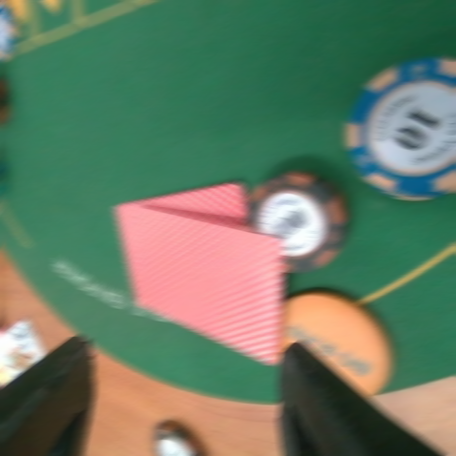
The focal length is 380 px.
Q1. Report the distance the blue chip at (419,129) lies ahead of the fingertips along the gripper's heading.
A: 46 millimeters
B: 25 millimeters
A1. A

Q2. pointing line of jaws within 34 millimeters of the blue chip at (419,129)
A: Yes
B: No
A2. B

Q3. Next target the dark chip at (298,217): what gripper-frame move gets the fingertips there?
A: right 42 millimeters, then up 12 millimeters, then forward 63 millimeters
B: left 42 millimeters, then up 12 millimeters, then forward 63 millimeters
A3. A

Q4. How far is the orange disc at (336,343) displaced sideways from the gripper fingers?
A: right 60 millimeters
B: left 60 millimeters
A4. A

